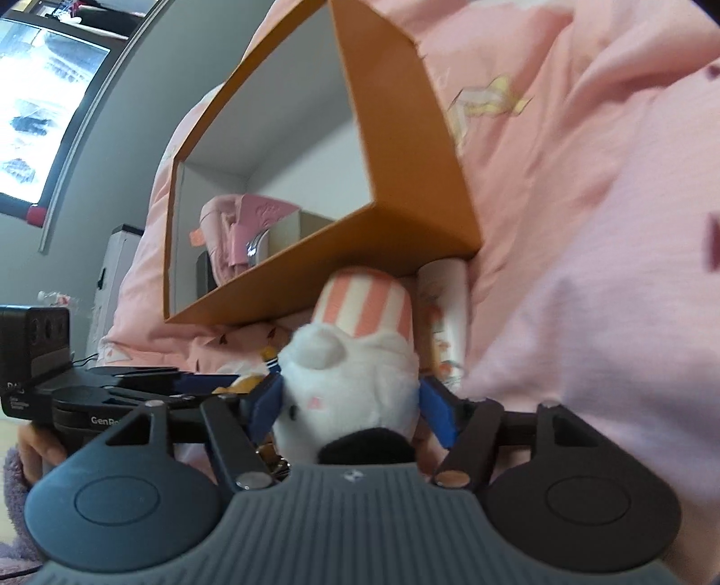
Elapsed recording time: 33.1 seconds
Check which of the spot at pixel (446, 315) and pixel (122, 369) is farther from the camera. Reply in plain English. That would be pixel (122, 369).
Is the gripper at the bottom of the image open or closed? Partly open, around a plush toy
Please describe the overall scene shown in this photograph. A dark gripper with blue pads is positioned around a white plush toy on pink patterned fabric. Behind the toy is an open box with an orange-brown exterior and a pale interior, holding a few small items. At the left, a hand is beside a black device, and a bright window is visible in the upper corner.
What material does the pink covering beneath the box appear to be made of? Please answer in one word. Fabric
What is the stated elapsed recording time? The elapsed recording time is 33.1 seconds.
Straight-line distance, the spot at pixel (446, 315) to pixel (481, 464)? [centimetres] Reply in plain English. Looks like 14.9 cm.
